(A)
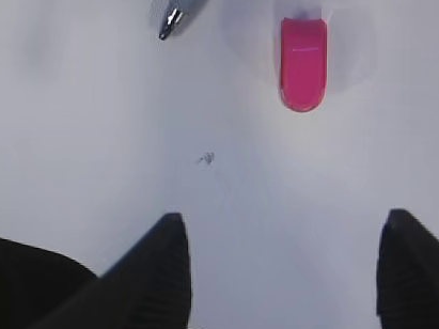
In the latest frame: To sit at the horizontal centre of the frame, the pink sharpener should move left.
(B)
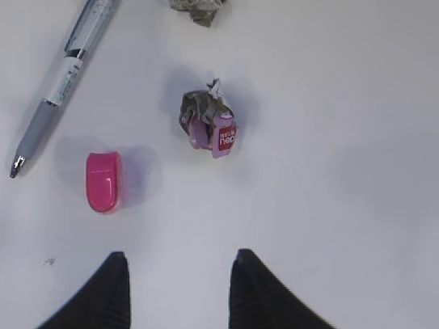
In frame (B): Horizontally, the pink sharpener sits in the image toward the left.
